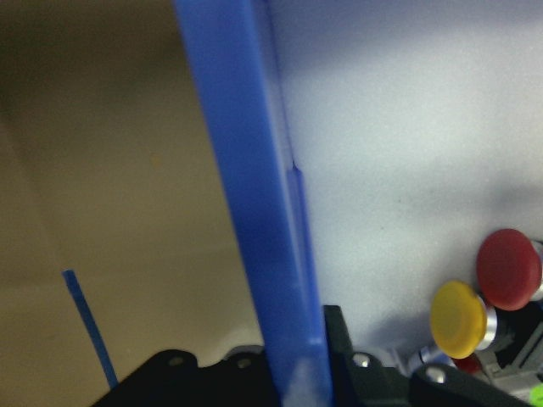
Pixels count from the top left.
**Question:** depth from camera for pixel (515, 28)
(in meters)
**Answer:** 0.225 m

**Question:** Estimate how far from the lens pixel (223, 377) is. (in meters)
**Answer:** 0.105 m

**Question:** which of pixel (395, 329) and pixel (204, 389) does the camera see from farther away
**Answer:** pixel (395, 329)

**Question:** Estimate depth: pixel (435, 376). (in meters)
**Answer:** 0.103 m

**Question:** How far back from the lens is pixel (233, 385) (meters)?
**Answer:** 0.103 m

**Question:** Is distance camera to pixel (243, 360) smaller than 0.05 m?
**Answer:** no

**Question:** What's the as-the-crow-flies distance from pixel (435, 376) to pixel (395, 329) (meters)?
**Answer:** 0.206 m

